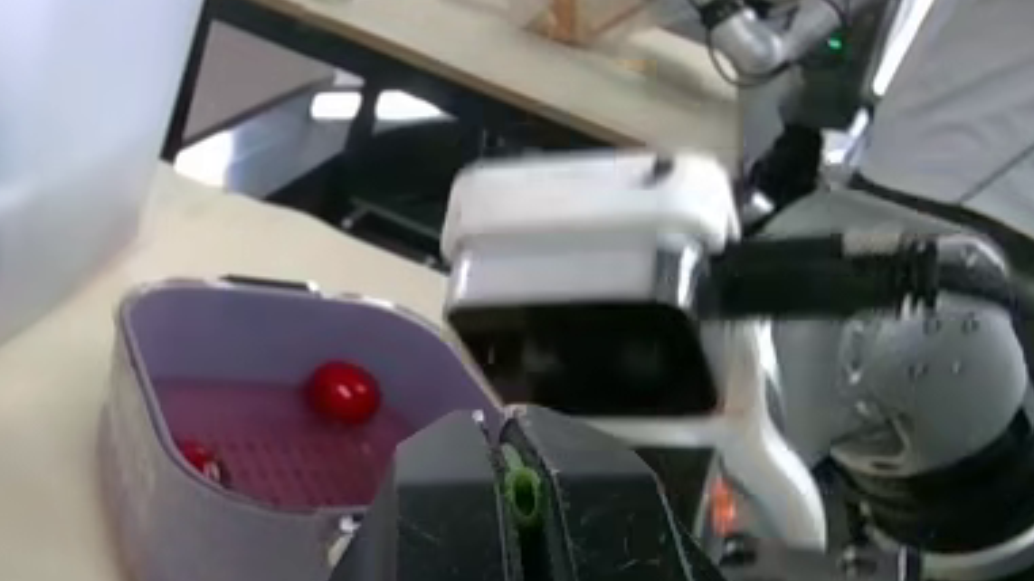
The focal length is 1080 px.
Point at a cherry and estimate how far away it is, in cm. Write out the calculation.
Location: (335, 395)
Edges: (302, 393), (381, 393)
Size in the image = 381 − 302 = 79 px
Actual size ≈ 3.3 cm
Depth = focal length × actual size ÷ size in the image = 1080 × 3.3 ÷ 79 = 45.1 cm
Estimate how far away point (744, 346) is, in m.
0.19
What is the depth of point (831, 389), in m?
0.26
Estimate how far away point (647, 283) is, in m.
0.16
